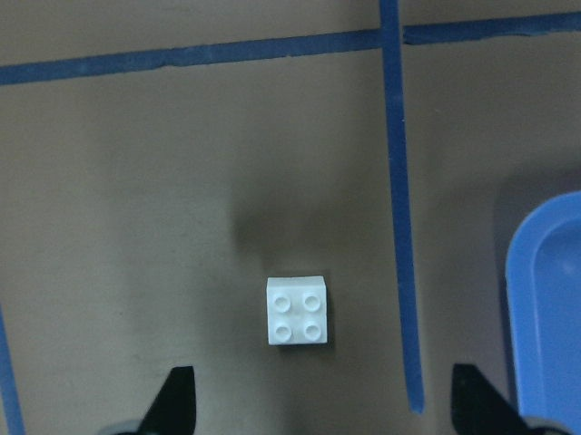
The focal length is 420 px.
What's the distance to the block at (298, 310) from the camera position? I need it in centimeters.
About 22.8 centimeters from the camera.
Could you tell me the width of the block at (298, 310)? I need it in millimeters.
Roughly 32 millimeters.
